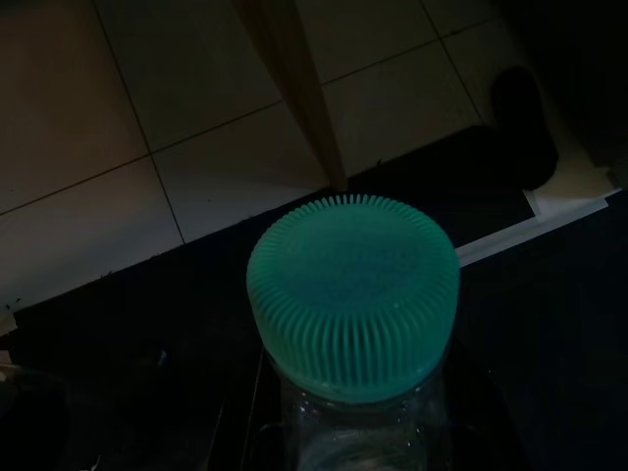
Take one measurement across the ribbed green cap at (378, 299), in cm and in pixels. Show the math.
Actual size ~ 3.7 cm
Edge pixels: (249, 299), (456, 299)
Size in pixels = 456 - 249 = 207 px
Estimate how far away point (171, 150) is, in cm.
66.5
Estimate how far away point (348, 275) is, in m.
0.064
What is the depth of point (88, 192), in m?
0.658
